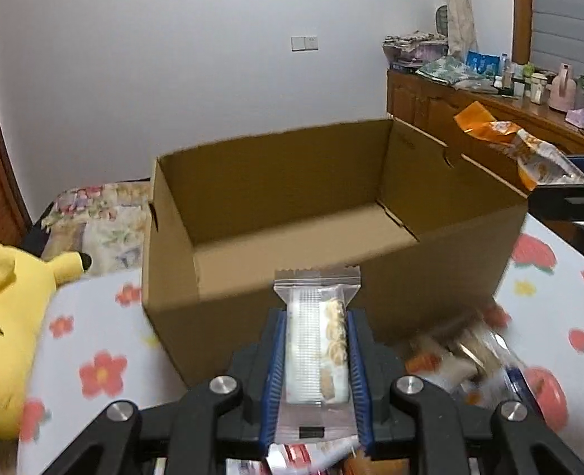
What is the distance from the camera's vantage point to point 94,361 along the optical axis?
0.924ft

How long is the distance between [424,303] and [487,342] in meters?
0.070

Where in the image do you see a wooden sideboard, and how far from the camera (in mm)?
[516,111], 1196 mm

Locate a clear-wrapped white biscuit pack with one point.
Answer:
(316, 346)

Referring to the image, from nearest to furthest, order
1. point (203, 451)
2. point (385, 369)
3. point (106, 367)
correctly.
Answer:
point (203, 451)
point (385, 369)
point (106, 367)

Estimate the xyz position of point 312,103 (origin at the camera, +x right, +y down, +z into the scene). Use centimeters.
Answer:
(12.3, -84.9, 207.0)

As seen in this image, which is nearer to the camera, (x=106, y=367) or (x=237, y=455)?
(x=237, y=455)

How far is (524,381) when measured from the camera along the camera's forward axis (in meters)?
0.205

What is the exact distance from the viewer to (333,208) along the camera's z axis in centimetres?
46.3

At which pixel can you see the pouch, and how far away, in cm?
(522, 150), 15.0 cm

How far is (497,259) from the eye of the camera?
10.44 inches

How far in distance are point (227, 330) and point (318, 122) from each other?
2.124m

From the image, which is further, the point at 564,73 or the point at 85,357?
the point at 564,73

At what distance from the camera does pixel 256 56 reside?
180.4 centimetres

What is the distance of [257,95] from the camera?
194.1 centimetres

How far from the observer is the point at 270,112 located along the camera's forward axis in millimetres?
2026

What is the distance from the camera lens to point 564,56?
117.3 centimetres

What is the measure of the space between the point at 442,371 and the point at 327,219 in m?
0.261

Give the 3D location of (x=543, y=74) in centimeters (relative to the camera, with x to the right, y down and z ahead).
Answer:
(127.9, -84.0, 126.6)

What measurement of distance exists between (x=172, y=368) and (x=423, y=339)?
222 millimetres
